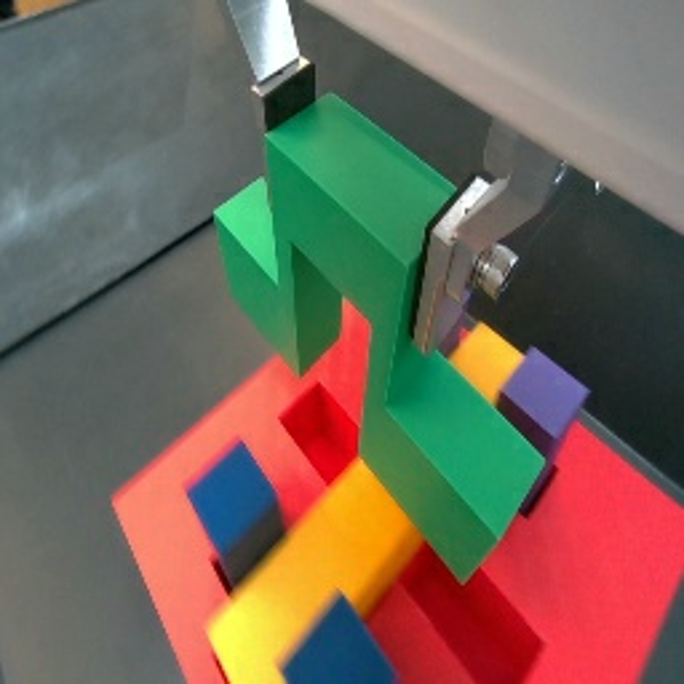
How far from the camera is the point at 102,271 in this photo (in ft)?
1.357

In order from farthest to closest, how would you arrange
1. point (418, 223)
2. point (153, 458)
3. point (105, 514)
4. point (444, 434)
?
point (153, 458) > point (105, 514) > point (444, 434) > point (418, 223)

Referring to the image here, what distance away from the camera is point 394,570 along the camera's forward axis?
0.677ft

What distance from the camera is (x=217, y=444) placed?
0.847 ft

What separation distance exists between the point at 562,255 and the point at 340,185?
0.237 m

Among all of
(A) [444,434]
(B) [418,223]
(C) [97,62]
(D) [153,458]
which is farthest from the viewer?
(C) [97,62]

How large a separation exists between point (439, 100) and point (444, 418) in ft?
0.841

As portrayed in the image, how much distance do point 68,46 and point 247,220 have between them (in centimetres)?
36.1

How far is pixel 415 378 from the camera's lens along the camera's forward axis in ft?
0.538

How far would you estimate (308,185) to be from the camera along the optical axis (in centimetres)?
13.5

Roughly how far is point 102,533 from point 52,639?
5.2 cm

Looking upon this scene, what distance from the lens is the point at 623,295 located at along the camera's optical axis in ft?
0.908

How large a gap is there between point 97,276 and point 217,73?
8.75 inches

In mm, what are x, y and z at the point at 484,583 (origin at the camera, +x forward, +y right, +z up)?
(215, 78, -94)

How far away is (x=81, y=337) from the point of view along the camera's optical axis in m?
0.386

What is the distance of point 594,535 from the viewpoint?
0.711 ft

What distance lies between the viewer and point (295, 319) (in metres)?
0.186

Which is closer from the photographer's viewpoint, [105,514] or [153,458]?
[105,514]

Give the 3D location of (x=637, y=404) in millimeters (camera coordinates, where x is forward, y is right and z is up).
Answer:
(290, 212, -33)

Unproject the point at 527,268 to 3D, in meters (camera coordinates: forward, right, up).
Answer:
(0.322, 0.150, 0.043)

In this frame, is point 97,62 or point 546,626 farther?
point 97,62

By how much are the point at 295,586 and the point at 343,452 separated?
119 mm
